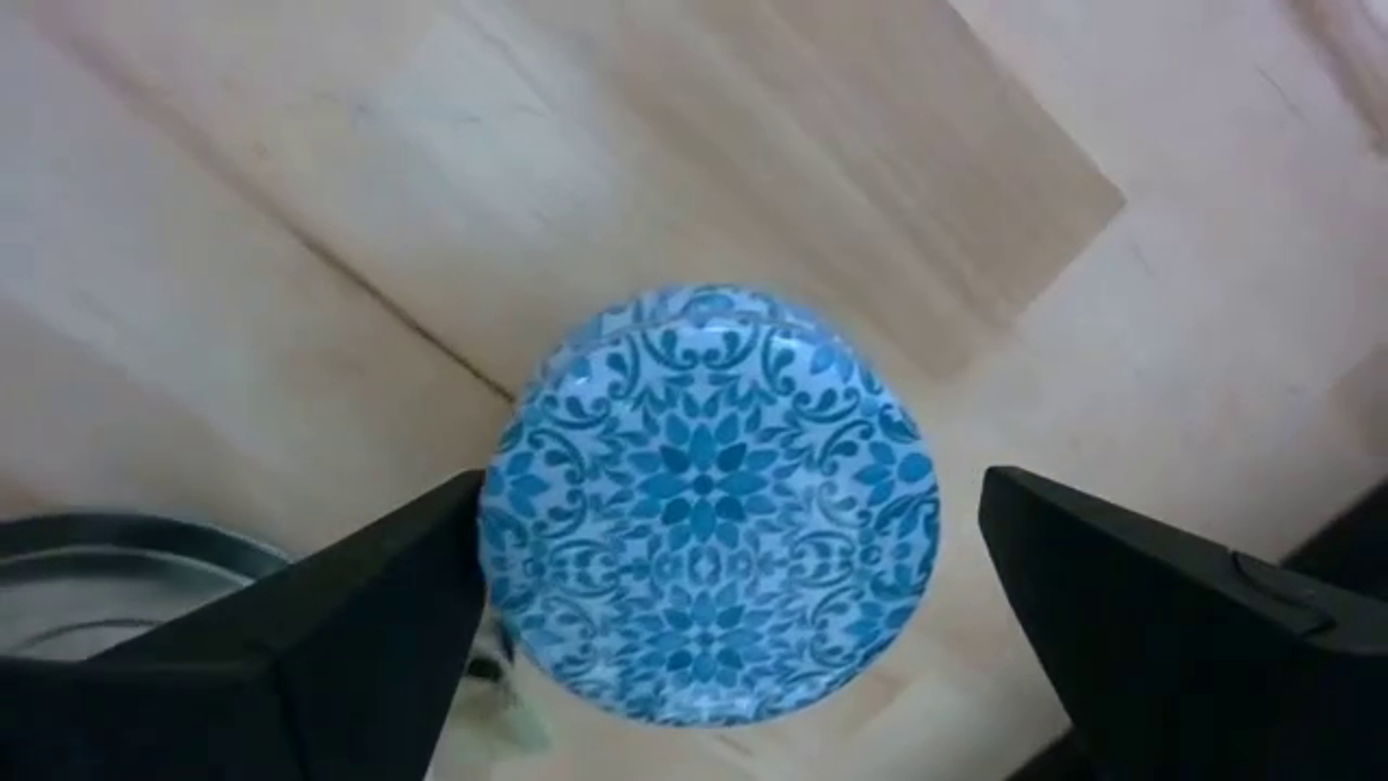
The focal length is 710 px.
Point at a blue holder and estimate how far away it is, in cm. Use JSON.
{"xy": [710, 504], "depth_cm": 8.7}
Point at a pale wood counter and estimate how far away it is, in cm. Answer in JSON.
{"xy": [649, 150], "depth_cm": 11.0}
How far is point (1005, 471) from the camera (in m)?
0.106
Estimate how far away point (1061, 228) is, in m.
0.116
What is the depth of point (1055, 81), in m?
0.108
